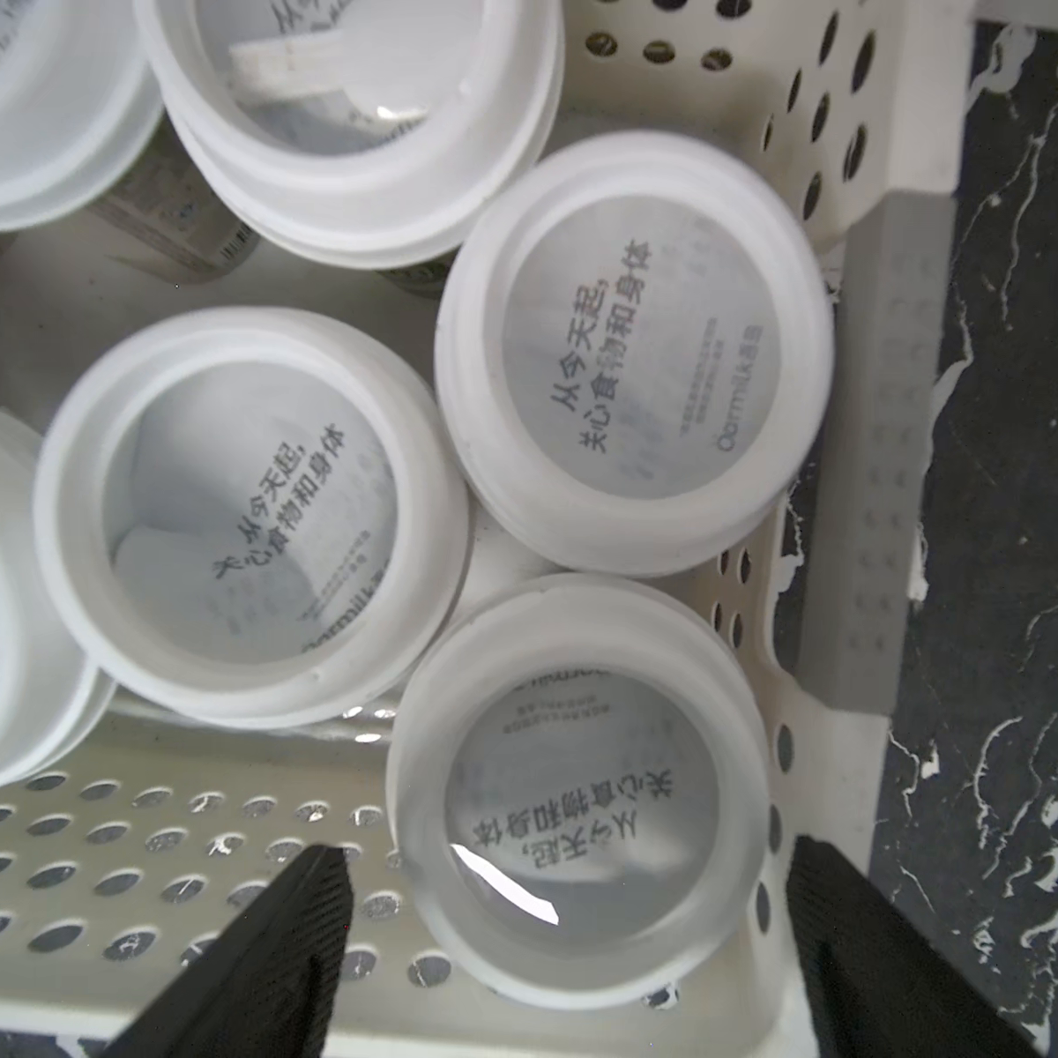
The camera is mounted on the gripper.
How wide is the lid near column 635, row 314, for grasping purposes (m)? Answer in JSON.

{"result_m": 0.068}

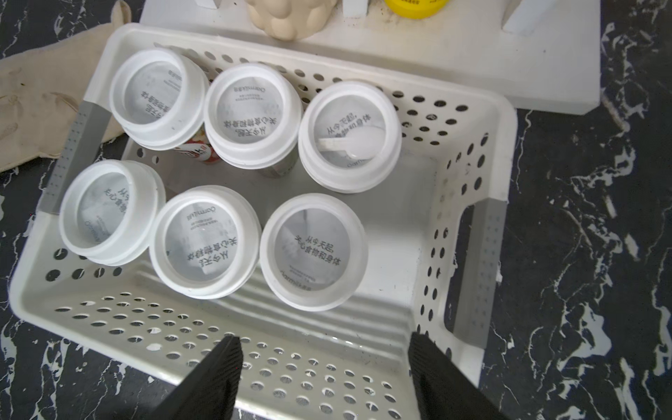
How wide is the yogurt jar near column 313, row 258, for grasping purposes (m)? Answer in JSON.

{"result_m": 0.067}

